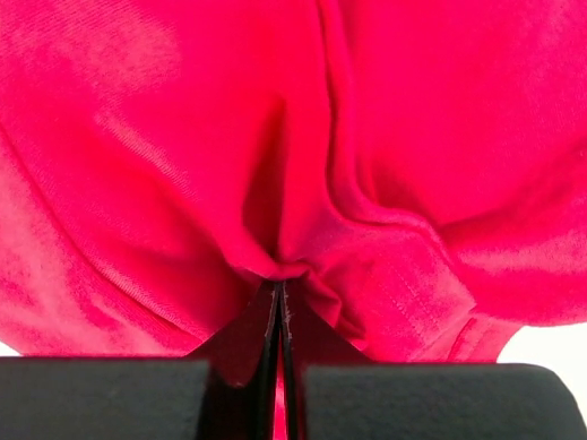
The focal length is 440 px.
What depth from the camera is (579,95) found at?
123mm

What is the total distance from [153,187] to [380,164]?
0.216ft

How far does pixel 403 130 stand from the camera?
0.414 ft

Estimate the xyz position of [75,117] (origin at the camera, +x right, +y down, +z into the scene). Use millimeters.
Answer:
(-61, -29, 122)

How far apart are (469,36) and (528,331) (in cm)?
13.4

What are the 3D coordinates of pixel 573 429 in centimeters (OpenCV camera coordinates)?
(1.9, 1.4, 3.0)

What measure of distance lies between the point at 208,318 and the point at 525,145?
0.11 m

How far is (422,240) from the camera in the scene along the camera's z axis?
134 mm

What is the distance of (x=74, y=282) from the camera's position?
5.35 inches

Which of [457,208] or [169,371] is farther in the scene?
[457,208]

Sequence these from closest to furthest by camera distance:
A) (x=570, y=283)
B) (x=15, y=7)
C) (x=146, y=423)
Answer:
1. (x=146, y=423)
2. (x=15, y=7)
3. (x=570, y=283)

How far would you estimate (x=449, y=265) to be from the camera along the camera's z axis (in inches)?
5.39

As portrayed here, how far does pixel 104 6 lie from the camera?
0.374ft

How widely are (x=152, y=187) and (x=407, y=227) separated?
0.08m

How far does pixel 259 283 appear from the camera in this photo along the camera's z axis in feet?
0.43

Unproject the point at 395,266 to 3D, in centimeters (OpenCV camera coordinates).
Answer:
(3.1, 1.4, 13.7)

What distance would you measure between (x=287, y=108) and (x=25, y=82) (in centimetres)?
7.1

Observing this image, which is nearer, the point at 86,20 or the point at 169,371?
the point at 169,371

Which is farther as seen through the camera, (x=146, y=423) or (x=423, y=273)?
(x=423, y=273)

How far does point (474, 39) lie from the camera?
12.0 cm

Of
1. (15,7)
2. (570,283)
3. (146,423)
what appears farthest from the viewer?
(570,283)

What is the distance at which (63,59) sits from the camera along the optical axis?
0.385ft

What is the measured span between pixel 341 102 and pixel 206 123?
0.04m
